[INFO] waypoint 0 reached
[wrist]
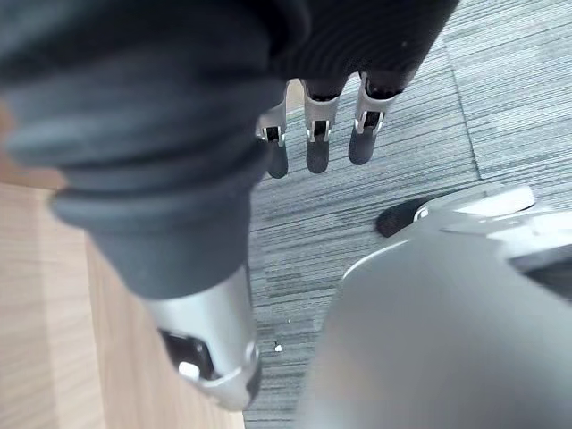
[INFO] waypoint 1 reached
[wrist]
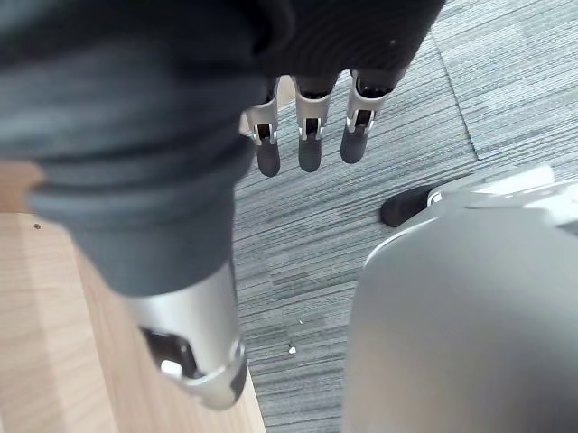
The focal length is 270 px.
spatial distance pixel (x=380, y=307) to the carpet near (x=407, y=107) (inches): 21.5
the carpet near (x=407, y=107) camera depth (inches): 21.5
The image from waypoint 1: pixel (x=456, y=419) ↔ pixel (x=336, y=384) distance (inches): 23.3
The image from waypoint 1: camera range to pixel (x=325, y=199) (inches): 23.5
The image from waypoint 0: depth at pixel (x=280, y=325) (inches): 24.5
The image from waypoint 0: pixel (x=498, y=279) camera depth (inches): 4.2
